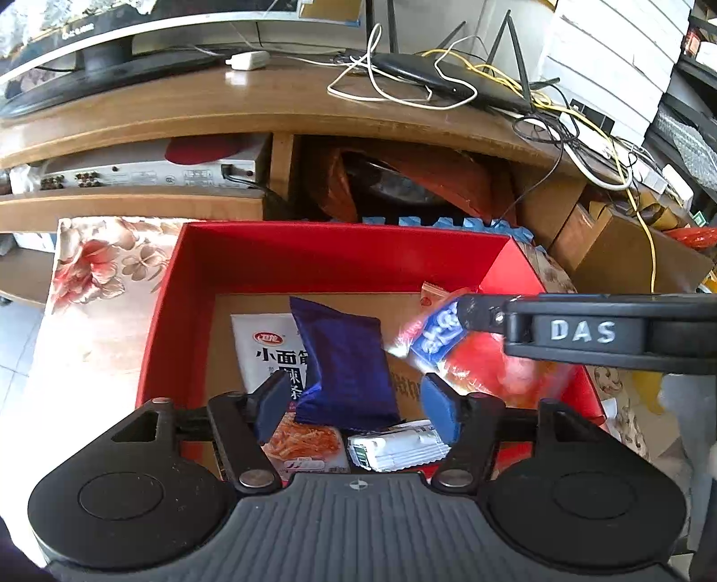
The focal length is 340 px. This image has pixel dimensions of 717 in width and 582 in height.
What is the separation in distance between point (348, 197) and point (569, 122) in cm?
36.3

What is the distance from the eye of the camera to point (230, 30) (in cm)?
48.9

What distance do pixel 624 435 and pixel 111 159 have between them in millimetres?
638

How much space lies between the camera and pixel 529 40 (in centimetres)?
49.4

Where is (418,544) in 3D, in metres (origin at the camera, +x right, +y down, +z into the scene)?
(0.010, 0.040, 0.042)

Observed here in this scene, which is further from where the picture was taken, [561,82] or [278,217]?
[561,82]

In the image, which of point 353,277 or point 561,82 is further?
point 561,82

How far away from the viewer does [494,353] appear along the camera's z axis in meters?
0.196

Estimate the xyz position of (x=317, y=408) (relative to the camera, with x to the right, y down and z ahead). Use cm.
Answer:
(-2.4, 6.8, 18.6)

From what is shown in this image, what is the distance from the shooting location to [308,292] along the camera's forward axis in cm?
28.8

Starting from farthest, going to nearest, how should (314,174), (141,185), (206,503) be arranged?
1. (314,174)
2. (141,185)
3. (206,503)

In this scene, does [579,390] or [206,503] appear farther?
[579,390]

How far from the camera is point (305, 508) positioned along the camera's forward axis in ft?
0.166

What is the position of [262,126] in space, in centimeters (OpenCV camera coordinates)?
(-8.1, -14.0, 25.3)

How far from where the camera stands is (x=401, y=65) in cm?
38.8

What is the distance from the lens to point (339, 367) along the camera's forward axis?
0.210 meters

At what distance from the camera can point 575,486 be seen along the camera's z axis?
48 millimetres

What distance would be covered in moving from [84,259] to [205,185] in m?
0.156

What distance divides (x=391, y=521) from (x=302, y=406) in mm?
144

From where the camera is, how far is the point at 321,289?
0.290 m

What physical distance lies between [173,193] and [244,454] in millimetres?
296

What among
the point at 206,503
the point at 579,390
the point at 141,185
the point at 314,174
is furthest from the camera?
the point at 314,174

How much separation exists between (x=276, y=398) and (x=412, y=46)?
2.221 ft
